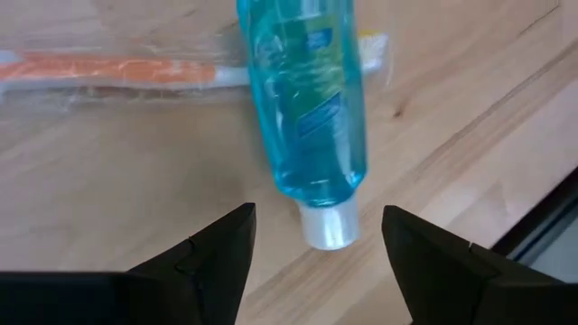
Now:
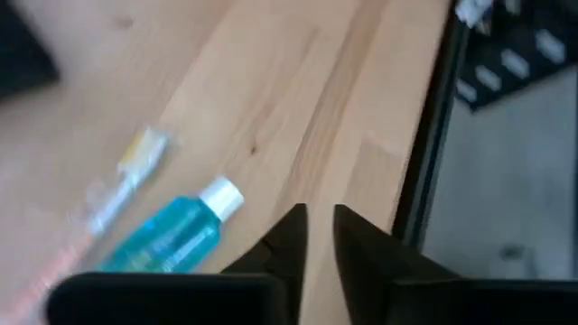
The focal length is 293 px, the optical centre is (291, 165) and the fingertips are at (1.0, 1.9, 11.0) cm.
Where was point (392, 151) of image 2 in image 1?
[509, 212]
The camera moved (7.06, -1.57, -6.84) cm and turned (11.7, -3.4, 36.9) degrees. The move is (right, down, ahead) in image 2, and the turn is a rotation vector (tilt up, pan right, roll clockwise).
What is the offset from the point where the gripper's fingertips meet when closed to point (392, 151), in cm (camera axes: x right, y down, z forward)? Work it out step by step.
Match in image 1: (509, 212)
Lens distortion: small
Corrected for the turn = (509, 212) rotated by (-11.7, 3.4, -36.9) degrees = (540, 118)
Shift in x = 540 − 392 = 148 px
Pixels from centre = 540 − 291 = 249 px
Depth = (focal length × move right − pixels from centre × move ahead) / shift = (293 × 7.06 − 249 × (-6.84)) / 148 = (2068.58 − (-1703.16)) / 148 = 3771.74 / 148 = 25.5 cm
Right of the camera = (x − centre x) × depth / focal length = (392 − 291) × 25.5 / 293 = 8.8 cm
Down from the camera = (y − centre y) × depth / focal length = (151 − 165) × 25.5 / 293 = -1.2 cm
Offset = (right, down, depth) − fingertips = (8.8, -1.2, 25.5) − (1.0, 1.9, 11.0) = (7.8, -3.1, 14.5) cm
Would the fingertips close on that exact spot? no
